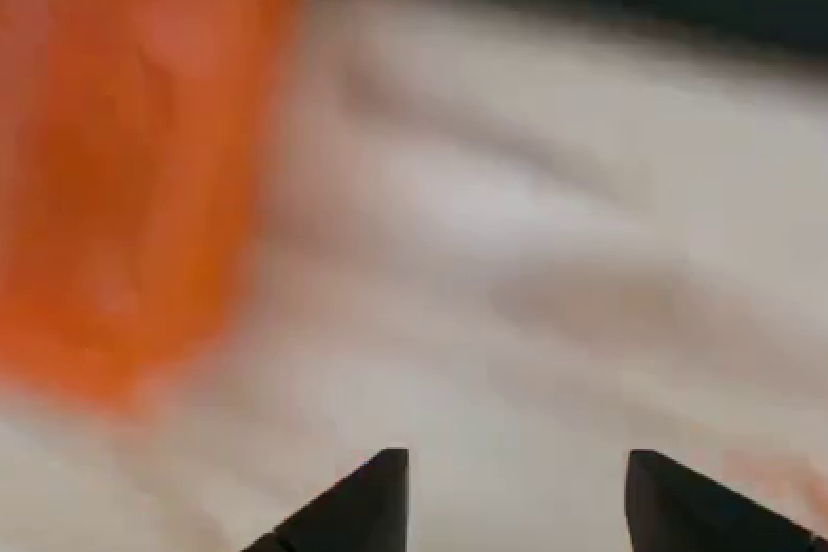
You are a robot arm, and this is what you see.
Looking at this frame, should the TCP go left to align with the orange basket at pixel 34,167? Yes.
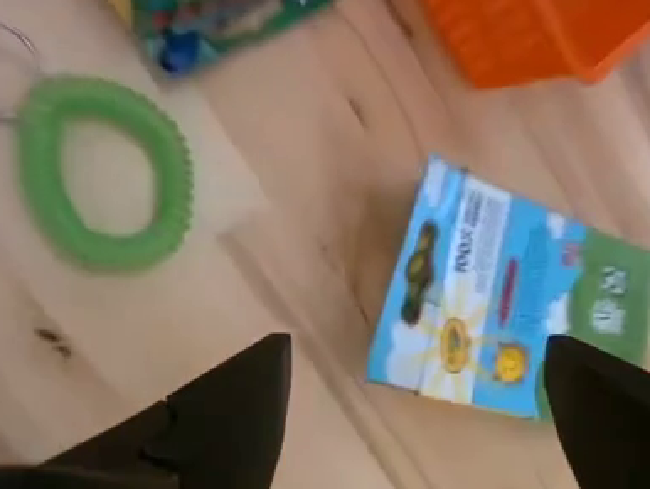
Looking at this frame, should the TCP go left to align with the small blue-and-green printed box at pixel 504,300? No.
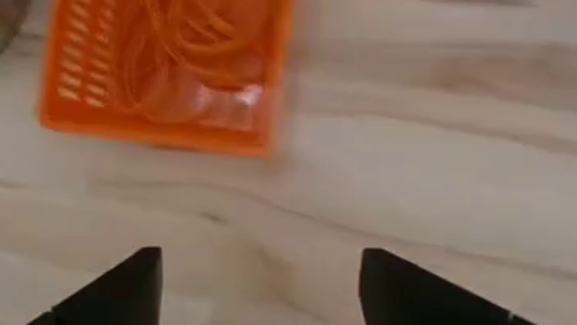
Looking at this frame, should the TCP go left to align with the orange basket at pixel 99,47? Yes.
